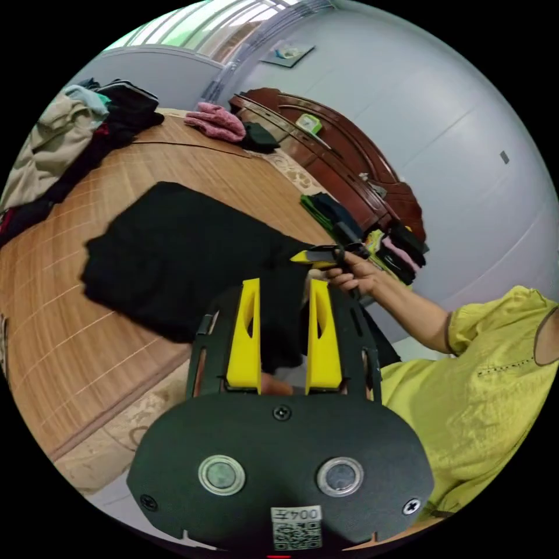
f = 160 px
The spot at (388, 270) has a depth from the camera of 84.3 centimetres.
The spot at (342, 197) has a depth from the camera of 103.3 centimetres.
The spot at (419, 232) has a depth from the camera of 95.7 centimetres.
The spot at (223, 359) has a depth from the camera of 6.8 centimetres.
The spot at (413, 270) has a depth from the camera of 80.5 centimetres.
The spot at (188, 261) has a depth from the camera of 24.6 centimetres.
